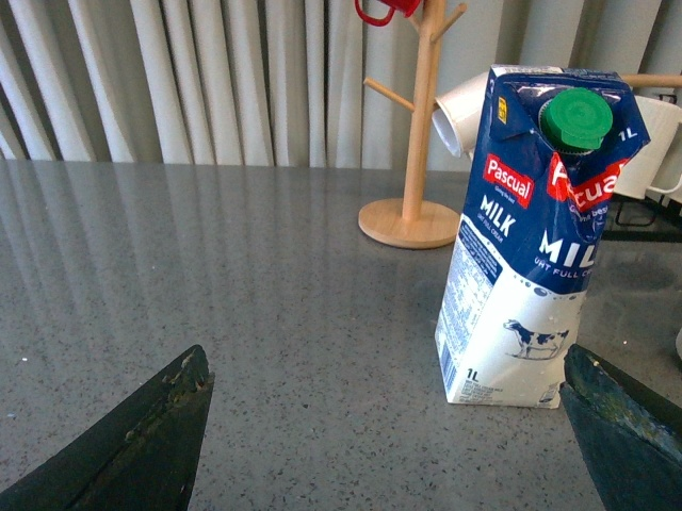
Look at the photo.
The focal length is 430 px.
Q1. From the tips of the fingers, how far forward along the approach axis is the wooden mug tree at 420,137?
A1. The wooden mug tree at 420,137: 38.2cm.

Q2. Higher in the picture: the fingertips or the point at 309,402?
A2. In the picture, the fingertips appear higher than the point at 309,402.

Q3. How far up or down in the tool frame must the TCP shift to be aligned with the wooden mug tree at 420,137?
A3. The gripper should go 4.3cm down.

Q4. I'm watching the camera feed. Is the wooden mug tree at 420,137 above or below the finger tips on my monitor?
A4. In the picture, the wooden mug tree at 420,137 is above the finger tips.

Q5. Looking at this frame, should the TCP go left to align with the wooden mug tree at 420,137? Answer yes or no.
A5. No.

